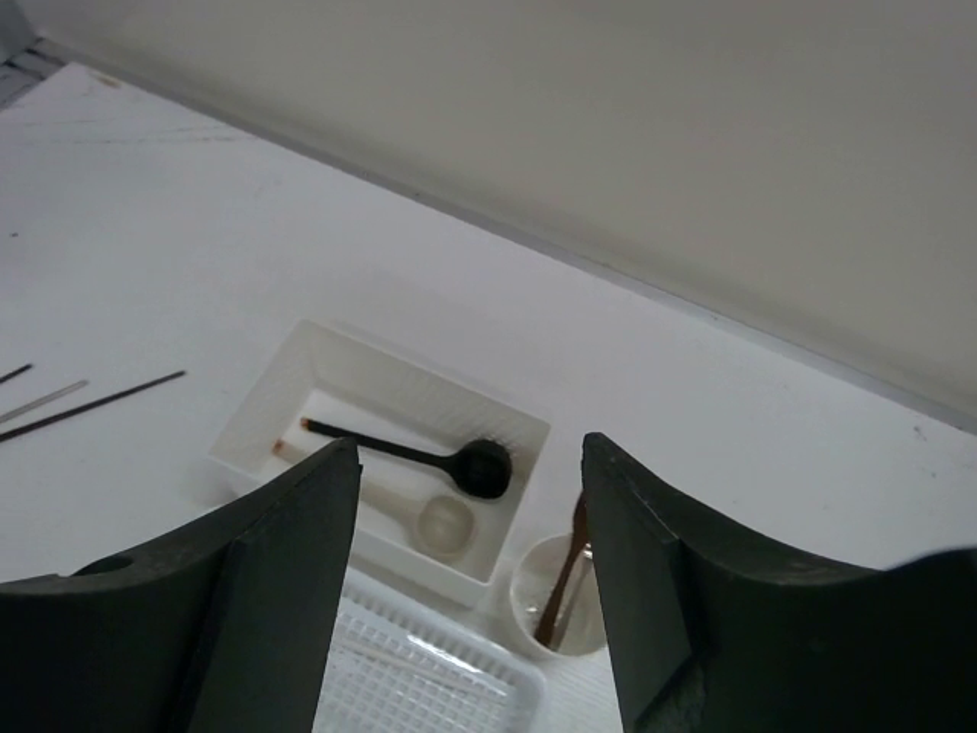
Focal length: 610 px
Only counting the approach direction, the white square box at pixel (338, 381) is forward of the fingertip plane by 22 cm.
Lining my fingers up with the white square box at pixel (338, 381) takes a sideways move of 12 cm left.
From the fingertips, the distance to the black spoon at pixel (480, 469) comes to 32 cm.
